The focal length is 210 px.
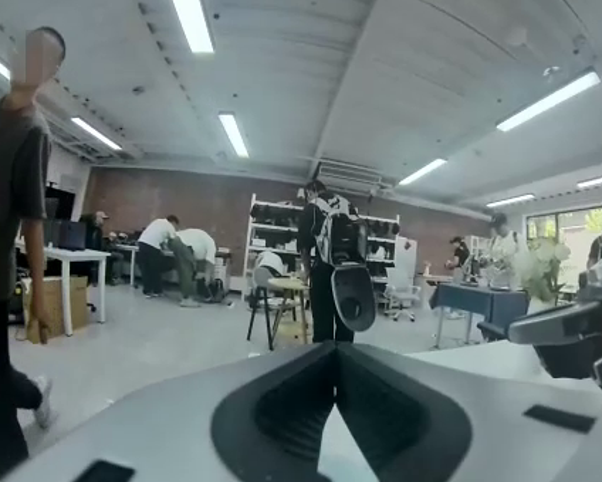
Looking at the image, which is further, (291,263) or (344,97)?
(291,263)

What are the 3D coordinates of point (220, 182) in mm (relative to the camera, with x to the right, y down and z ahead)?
(-1755, -1252, 4526)

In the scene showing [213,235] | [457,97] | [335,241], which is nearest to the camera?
[335,241]

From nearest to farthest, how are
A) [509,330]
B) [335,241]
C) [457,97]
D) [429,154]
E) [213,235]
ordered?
1. [509,330]
2. [335,241]
3. [457,97]
4. [429,154]
5. [213,235]

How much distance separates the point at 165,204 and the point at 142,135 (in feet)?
4.870

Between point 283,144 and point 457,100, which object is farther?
point 283,144

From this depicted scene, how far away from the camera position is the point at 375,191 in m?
4.467

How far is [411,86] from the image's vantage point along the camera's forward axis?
1853mm

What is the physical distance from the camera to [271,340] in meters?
2.065

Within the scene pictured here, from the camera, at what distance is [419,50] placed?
1.381 meters

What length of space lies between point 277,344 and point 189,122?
11.284ft

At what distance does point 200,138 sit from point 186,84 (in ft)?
4.048

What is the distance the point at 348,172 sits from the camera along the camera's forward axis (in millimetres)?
4227

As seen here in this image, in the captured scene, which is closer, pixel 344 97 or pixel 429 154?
pixel 344 97

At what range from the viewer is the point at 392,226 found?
4.272 metres

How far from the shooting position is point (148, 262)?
324.5 cm

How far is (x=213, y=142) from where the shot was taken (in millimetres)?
3784

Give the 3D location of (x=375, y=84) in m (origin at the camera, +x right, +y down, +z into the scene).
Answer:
(0.776, -1.749, 1.974)

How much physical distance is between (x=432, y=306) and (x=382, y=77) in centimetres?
270.3

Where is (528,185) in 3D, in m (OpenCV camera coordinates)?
(4.744, -1.204, 2.964)

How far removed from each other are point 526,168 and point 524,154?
24.71 inches

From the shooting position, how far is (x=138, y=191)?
4.356 meters

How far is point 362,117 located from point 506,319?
293.7cm
